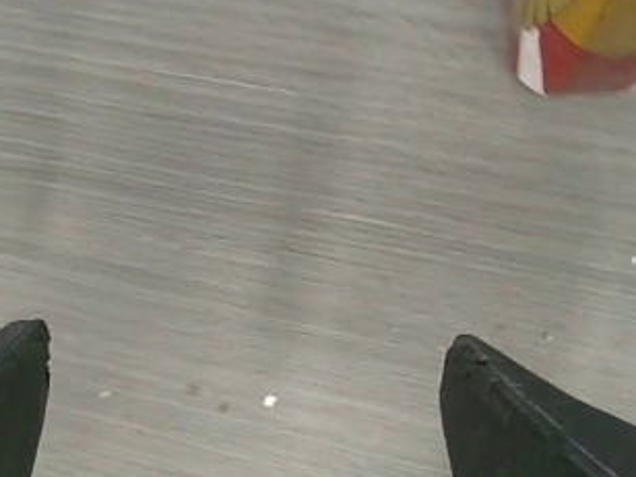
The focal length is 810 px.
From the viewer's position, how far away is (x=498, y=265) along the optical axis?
1.197ft

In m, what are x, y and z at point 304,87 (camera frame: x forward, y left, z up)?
(0.376, 0.007, 0.069)

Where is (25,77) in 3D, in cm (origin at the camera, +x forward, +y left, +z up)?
(39.0, 14.4, 8.0)

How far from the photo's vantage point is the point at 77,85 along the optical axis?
38.7 centimetres

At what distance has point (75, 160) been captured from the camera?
38.6 centimetres

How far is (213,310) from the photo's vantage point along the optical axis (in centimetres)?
37.7

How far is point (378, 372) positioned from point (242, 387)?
63 millimetres

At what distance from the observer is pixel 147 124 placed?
383 millimetres

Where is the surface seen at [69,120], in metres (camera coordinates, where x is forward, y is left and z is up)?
(0.387, 0.122, 0.057)

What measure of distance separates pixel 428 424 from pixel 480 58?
165 mm

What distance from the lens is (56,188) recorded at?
1.269ft

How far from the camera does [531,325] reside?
363 millimetres

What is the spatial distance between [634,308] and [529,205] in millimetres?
63

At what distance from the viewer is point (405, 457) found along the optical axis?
0.366m

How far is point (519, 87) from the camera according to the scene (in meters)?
0.367

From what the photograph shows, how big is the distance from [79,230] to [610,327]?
0.247 meters

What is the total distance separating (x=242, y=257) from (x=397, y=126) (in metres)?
0.092

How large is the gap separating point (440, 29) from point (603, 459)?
1.003ft
